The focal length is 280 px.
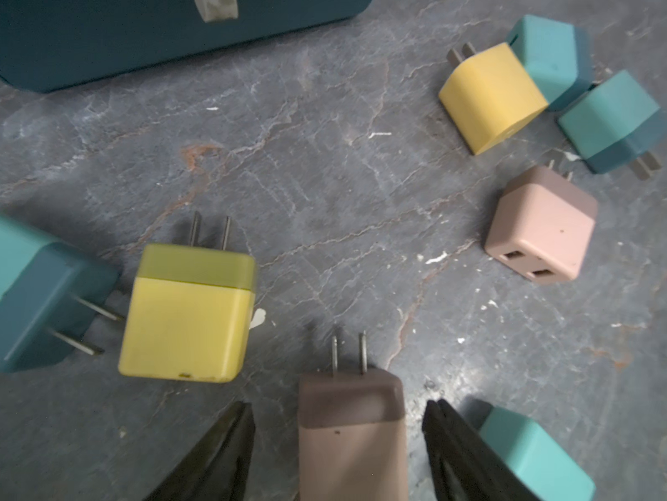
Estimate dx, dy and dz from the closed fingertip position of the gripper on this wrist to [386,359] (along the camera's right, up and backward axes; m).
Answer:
(0.024, 0.002, -0.042)

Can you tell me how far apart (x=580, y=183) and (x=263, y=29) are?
213 millimetres

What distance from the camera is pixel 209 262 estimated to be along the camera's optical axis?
10.7 cm

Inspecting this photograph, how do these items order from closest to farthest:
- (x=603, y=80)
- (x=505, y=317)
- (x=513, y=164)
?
(x=505, y=317), (x=513, y=164), (x=603, y=80)

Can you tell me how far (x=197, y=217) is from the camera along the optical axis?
0.396 feet

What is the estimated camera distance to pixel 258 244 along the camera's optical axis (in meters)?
0.138

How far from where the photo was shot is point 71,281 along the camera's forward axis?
100 mm

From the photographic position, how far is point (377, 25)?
180 mm

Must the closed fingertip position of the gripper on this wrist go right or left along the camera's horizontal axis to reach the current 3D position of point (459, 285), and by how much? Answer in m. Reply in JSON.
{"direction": "right", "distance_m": 0.067}

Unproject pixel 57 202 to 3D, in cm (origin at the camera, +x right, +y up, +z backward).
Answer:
(-12.3, 2.0, -12.7)

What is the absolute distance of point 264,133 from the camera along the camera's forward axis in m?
0.151

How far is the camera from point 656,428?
0.153m

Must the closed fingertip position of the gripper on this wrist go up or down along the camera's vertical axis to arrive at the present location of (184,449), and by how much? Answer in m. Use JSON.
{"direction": "down", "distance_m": 0.025}

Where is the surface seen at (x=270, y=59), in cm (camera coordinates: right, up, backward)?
(-3.6, 10.2, -16.1)

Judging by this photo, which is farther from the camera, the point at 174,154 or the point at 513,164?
the point at 513,164

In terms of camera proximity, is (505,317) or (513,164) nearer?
(505,317)

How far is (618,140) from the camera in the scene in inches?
6.44

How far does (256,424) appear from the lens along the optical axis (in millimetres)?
122

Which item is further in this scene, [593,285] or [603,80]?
[603,80]

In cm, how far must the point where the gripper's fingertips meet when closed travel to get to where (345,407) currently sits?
1.2

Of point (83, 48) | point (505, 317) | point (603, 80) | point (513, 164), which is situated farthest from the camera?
point (603, 80)

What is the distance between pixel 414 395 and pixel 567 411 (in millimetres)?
88

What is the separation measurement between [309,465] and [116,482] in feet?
0.252

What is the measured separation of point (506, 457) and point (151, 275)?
0.509 feet

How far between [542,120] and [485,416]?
17.9 centimetres

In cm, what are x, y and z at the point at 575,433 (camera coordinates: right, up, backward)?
(12.8, -9.0, -14.4)

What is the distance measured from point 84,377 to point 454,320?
16.9cm
